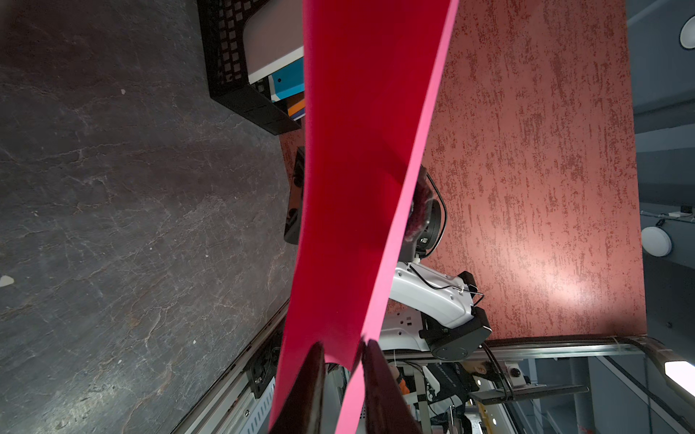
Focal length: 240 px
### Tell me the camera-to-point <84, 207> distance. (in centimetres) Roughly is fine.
27 centimetres

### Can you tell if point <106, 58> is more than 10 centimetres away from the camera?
yes

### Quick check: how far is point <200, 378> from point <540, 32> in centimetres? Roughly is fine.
103 centimetres

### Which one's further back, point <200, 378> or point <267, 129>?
point <267, 129>

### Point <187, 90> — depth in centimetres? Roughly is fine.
44 centimetres

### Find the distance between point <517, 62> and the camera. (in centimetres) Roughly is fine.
65 centimetres

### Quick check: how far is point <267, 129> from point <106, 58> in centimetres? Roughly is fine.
38 centimetres

